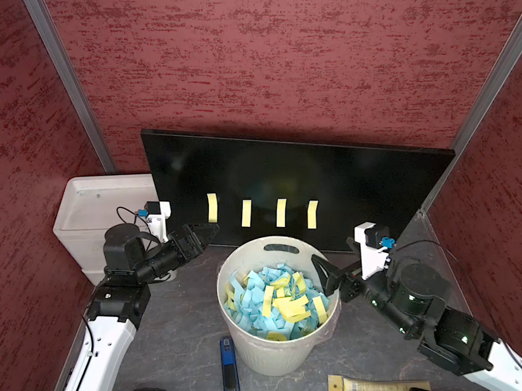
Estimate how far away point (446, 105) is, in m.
0.956
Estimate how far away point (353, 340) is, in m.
0.893
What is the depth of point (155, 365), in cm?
84.5
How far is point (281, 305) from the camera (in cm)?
70.4
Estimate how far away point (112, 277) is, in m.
0.537
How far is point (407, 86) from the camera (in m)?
0.908
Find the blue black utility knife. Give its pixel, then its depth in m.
(228, 355), 0.830 m
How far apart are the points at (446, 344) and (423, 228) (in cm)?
85.9
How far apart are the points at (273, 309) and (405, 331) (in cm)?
30.2
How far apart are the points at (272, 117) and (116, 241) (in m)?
0.659
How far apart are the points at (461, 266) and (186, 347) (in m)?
0.931
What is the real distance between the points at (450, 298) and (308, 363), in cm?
52.9
